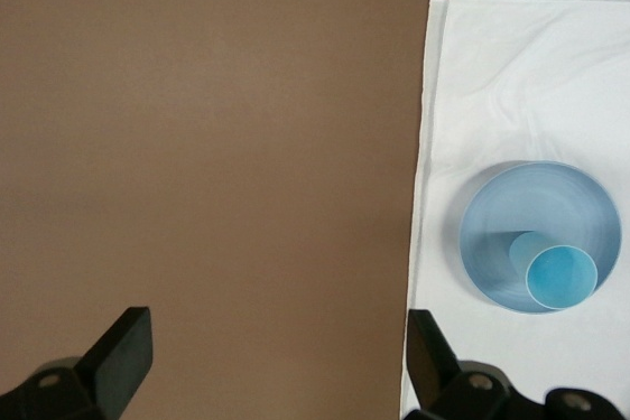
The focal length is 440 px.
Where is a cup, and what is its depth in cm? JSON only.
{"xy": [559, 278], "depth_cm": 51.4}
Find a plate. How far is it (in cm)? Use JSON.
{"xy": [539, 210], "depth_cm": 55.5}
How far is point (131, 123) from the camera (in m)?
0.60
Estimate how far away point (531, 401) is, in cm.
10.7
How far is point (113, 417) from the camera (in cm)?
12.5
